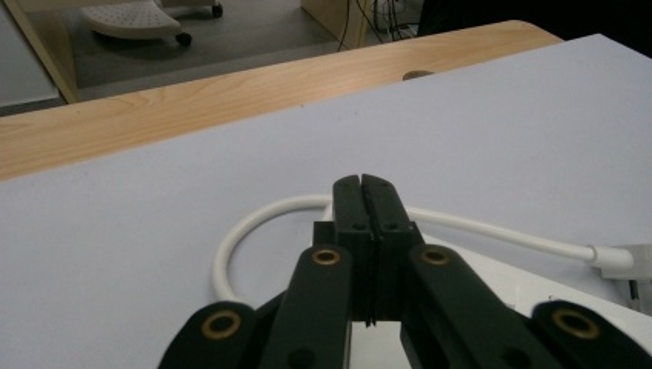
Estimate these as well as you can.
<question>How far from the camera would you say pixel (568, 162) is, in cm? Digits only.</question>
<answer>23.9</answer>
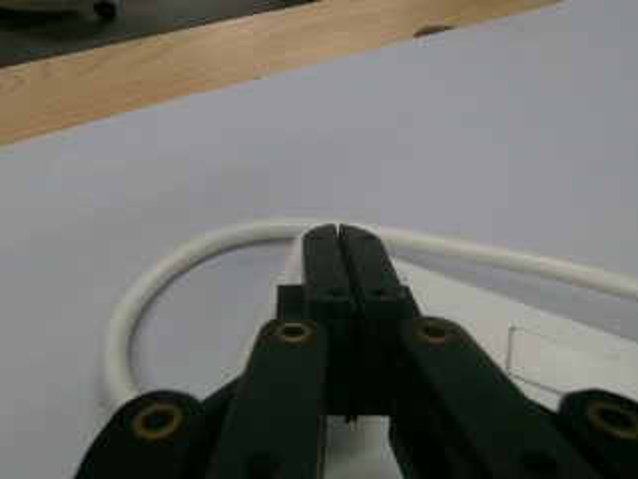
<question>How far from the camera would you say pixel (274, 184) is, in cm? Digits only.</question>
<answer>16.8</answer>
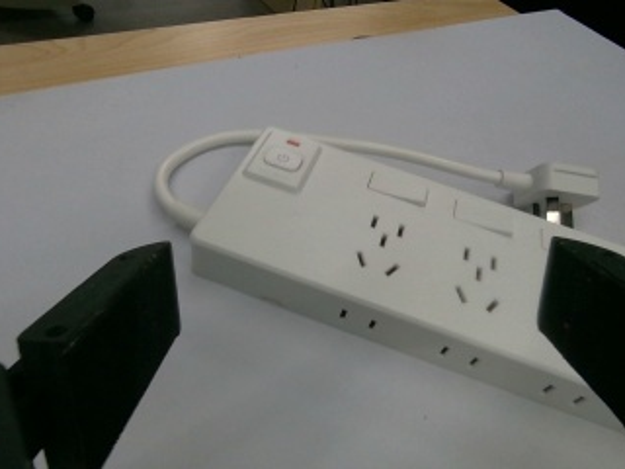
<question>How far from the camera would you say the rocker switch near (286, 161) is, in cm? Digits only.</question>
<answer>20.5</answer>
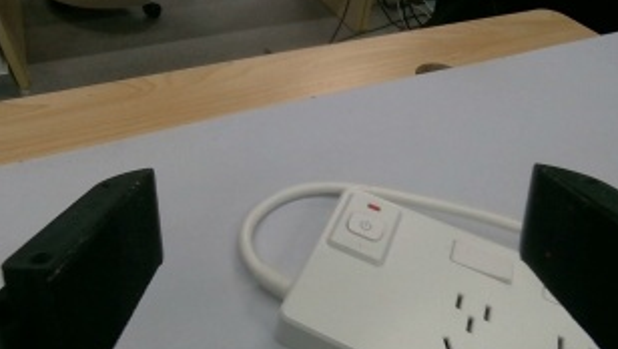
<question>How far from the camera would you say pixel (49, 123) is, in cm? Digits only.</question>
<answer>31.0</answer>
